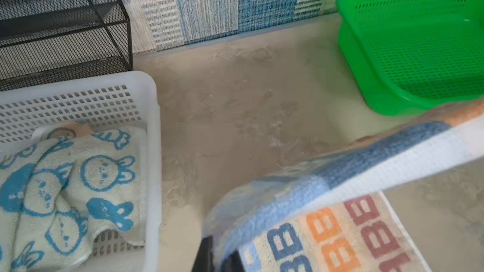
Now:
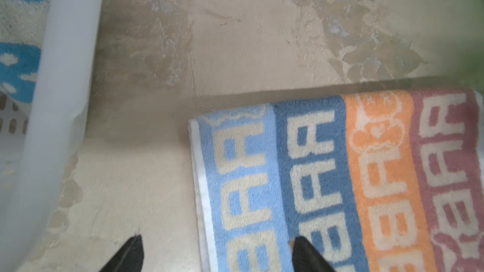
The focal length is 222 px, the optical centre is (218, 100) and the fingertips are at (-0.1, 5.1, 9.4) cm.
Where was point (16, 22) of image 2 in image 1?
[123, 193]
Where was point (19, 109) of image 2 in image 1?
[119, 236]
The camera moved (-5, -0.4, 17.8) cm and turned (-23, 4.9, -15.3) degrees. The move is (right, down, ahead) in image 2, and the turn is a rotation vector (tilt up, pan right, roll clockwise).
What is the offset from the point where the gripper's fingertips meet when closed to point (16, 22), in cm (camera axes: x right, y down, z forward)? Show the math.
In image 1: (123, 193)
Lens distortion: small
Corrected for the turn = (123, 193) rotated by (23, -4.9, 15.3) degrees = (97, 72)
Parallax in x = 97 - 16 = 81 px
Pixels from centre = 97 - 218 = -121 px
Depth = (focal length * move right - pixels from centre * move ahead) / parallax = (222 * (-5) - (-121) * 17.8) / 81 = (-1110 - (-2153.8)) / 81 = 1043.8 / 81 = 12.9 cm
Right of the camera ~ -11.8 cm
Down from the camera ~ -4.2 cm
Offset = (right, down, depth) - fingertips = (-11.8, -4.2, 12.9) - (-0.1, 5.1, 9.4) = (-11.7, -9.3, 3.5) cm
Between the fingers? no
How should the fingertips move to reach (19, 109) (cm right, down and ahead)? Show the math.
In image 1: (119, 236)
Lens distortion: small
Corrected for the turn = (119, 236) rotated by (23, -4.9, 15.3) degrees = (90, 108)
Parallax in x = 90 - 19 = 71 px
Pixels from centre = 90 - 218 = -128 px
Depth = (focal length * move right - pixels from centre * move ahead) / parallax = (222 * (-5) - (-128) * 17.8) / 71 = (-1110 - (-2278.4)) / 71 = 1168.4 / 71 = 16.5 cm
Right of the camera = (x - centre x) * depth / focal length = (19 - 218) * 16.5 / 222 = -14.8 cm
Down from the camera = (y - centre y) * depth / focal length = (109 - 100) * 16.5 / 222 = 0.7 cm
Offset = (right, down, depth) - fingertips = (-14.8, 0.7, 16.5) - (-0.1, 5.1, 9.4) = (-14.7, -4.4, 7.1) cm
Between the fingers? no
